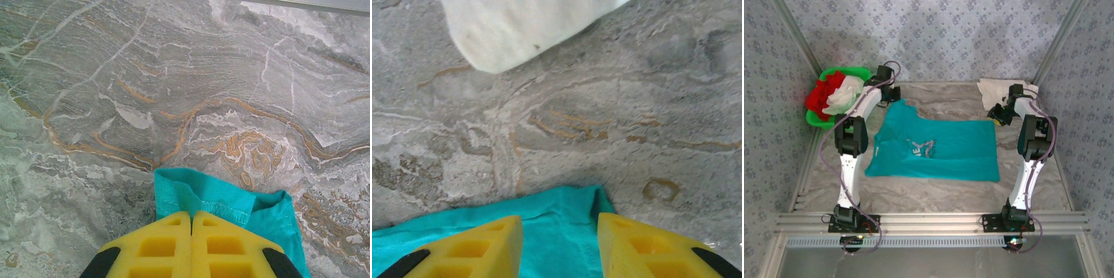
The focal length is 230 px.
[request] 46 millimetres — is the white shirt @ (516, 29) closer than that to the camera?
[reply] No.
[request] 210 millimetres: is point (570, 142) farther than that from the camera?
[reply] No.
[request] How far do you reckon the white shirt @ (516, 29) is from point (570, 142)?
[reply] That's roughly 54 millimetres.
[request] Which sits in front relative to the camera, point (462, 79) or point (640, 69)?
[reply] I'd say point (640, 69).
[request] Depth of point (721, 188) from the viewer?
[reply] Close to 86 millimetres.
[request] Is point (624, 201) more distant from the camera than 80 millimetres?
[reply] Yes.
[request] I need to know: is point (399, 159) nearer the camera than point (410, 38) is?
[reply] No.
